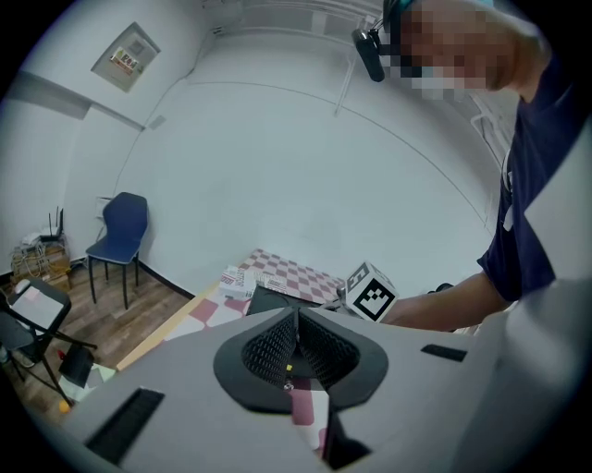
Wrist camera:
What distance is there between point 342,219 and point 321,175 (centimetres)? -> approximately 37.2 cm
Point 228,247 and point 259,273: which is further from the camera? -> point 228,247
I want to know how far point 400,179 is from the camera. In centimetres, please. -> approximately 100.6 cm
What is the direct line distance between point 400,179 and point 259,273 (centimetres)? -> approximately 133.8 cm
